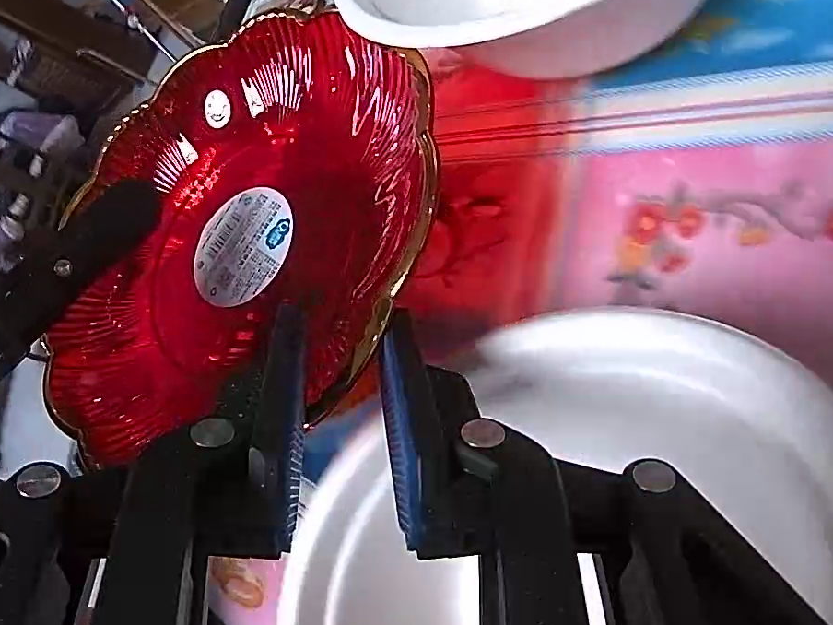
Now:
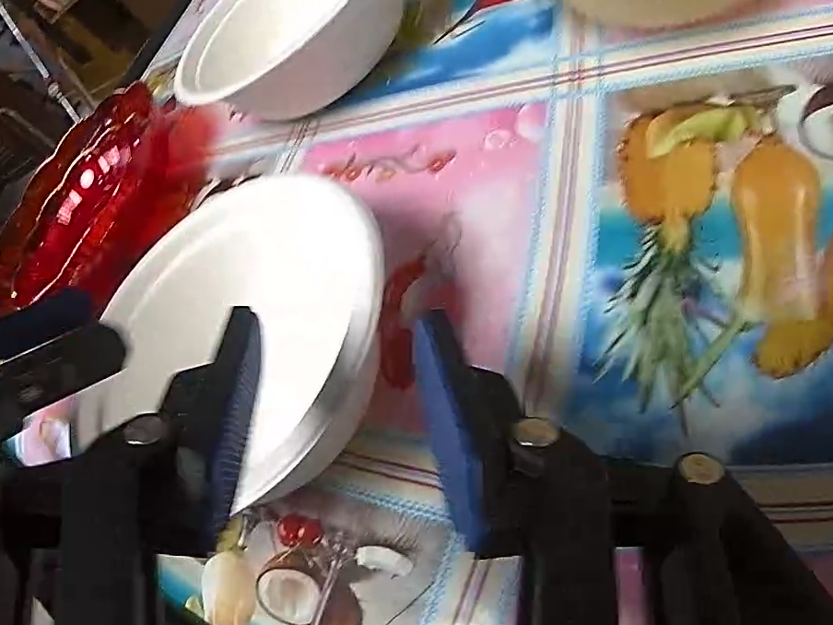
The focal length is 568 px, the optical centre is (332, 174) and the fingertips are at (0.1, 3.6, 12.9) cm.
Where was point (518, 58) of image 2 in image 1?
out of view
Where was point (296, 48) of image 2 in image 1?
out of view
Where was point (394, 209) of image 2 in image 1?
[788, 303]
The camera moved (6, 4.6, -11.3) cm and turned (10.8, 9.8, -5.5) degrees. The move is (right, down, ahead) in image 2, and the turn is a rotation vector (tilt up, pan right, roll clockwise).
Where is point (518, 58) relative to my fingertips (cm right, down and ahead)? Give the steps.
Same point in image 1: out of view, so can't triangulate
Estimated depth ≈ 22.5 cm
Right of the camera ≈ 7.8 cm
Down from the camera ≈ -4.9 cm
From the fingertips = (right, down, depth) - fingertips = (7.8, -4.9, 22.5) - (0.1, 3.6, 12.9) = (7.7, -8.5, 9.6) cm
Would closing now pinch that exact spot? no
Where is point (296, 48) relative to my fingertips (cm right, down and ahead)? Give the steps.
Same point in image 1: out of view, so can't triangulate
Estimated depth ≈ 23.4 cm
Right of the camera = (x - centre x) × depth / focal length = (296 - 332) × 23.4 / 568 = -1.5 cm
Down from the camera = (y - centre y) × depth / focal length = (48 - 174) × 23.4 / 568 = -5.2 cm
From the fingertips = (right, down, depth) - fingertips = (-1.5, -5.2, 23.4) - (0.1, 3.6, 12.9) = (-1.6, -8.8, 10.5) cm
Would closing now pinch that exact spot? no
